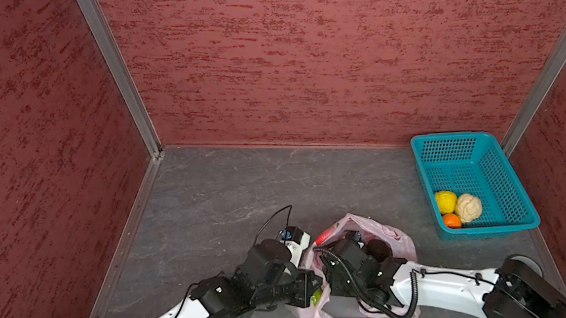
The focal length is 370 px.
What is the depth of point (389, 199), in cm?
111.9
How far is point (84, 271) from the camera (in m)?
0.900
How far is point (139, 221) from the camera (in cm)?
106.9
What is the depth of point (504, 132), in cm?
122.8
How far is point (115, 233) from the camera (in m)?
1.043
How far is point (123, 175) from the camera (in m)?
1.089
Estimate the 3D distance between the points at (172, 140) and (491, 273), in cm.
108.7
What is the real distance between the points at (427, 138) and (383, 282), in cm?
63.9
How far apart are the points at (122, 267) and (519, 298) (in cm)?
92.6
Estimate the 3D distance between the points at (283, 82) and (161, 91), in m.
0.370
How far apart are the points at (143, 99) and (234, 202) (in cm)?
42.9
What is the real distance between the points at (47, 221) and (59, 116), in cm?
23.2
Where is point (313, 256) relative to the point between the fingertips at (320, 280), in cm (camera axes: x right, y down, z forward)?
-1.5, -5.8, -4.3
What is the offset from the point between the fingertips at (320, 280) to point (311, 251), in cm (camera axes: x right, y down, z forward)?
-1.8, -7.1, -5.1
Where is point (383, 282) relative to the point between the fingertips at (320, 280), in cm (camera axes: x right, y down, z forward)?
10.8, -3.3, -13.6
